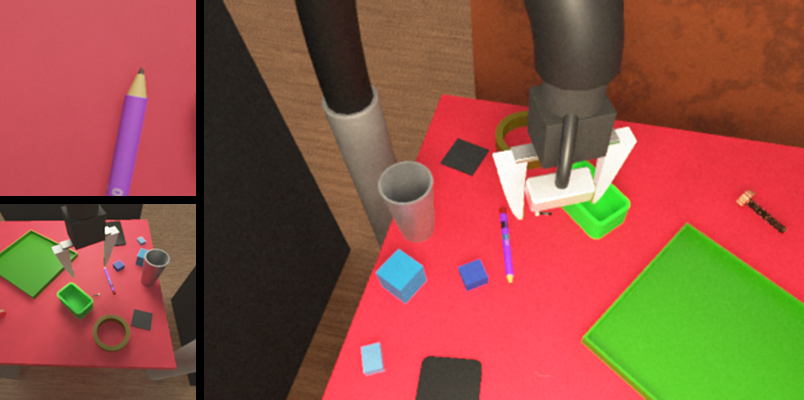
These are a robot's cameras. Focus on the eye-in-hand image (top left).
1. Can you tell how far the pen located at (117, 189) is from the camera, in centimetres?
From where the picture was taken, the pen located at (117, 189) is about 17.8 cm away.
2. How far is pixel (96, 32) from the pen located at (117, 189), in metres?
distance from pixel (96, 32) to the pen located at (117, 189) is roughly 0.071 m
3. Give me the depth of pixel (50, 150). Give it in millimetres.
Pixel (50, 150) is at a depth of 182 mm.
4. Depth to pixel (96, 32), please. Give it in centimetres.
Along the camera's viewing axis, pixel (96, 32) is 18.2 cm out.
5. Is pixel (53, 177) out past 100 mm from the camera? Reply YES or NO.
YES
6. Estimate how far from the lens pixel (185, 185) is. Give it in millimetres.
Measured from the camera, pixel (185, 185) is 193 mm away.
